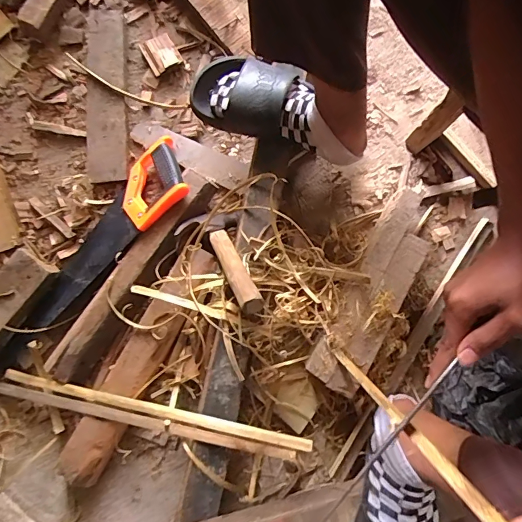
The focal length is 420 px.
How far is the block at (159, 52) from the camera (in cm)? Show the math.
Endpoints: (146, 39), (165, 72)
Real size ≈ 6.8 cm
Size in the image = sqrt((165 - 146)^2 + (72 - 39)^2) = 38 px
Depth = focal length * real size / size in the image = 420 * 6.8 / 38 = 75.2 cm
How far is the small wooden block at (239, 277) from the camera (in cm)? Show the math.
Endpoints: (215, 230), (256, 313)
Real size ≈ 12.9 cm
Size in the image = sqrt((256 - 215)^2 + (313 - 230)^2) = 93 px
Depth = focal length * real size / size in the image = 420 * 12.9 / 93 = 58.3 cm
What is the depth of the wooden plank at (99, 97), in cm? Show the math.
Endpoints: (106, 9), (107, 182)
Real size ≈ 30.4 cm
Size in the image = sqrt((107 - 106)^2 + (182 - 9)^2) = 173 px
Depth = focal length * real size / size in the image = 420 * 30.4 / 173 = 73.8 cm
